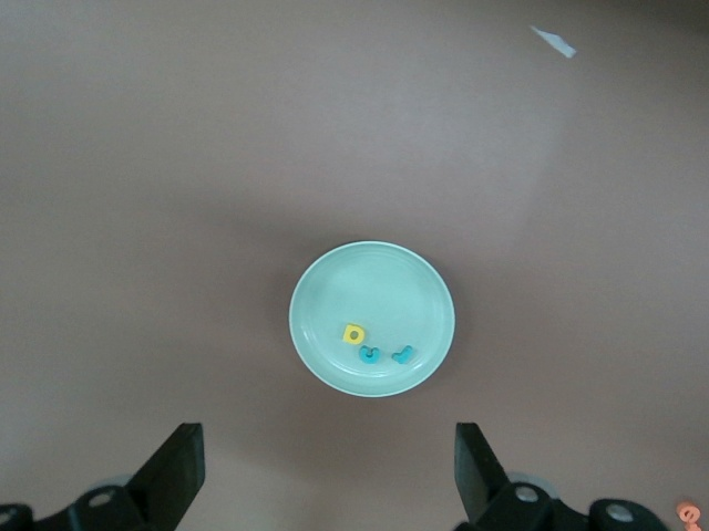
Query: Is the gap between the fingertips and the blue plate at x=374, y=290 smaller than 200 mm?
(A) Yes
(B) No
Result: (B)
